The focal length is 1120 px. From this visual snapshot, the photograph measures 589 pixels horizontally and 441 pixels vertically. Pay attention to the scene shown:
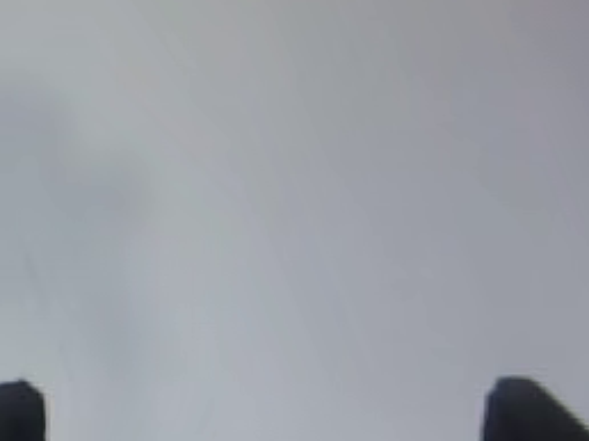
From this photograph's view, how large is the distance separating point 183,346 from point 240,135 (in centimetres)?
6.8

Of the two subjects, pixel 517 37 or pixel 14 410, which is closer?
pixel 14 410

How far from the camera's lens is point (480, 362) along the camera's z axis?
1.147ft

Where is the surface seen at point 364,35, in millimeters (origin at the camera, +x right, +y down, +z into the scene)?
(22, -58, 351)

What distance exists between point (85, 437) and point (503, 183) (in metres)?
0.151

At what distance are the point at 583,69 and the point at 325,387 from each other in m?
0.126

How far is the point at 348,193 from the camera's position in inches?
13.78

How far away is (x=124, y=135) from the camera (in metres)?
0.350

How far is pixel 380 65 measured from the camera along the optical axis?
13.82 inches

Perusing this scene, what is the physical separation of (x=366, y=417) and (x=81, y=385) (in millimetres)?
88

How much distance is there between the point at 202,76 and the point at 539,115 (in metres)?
0.106

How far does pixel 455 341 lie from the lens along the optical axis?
350 mm

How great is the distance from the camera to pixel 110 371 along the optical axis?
348mm

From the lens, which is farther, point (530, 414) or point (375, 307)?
point (375, 307)

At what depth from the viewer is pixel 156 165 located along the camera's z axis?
1.147 feet

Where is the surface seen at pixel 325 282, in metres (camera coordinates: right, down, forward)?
(0.009, 0.019, 0.350)

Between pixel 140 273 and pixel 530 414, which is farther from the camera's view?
pixel 140 273

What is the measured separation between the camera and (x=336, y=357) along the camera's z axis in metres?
0.349

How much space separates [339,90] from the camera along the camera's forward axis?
1.151ft

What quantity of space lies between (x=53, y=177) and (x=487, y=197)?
0.135m

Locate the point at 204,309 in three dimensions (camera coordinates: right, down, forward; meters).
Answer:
(-0.028, 0.028, 0.349)
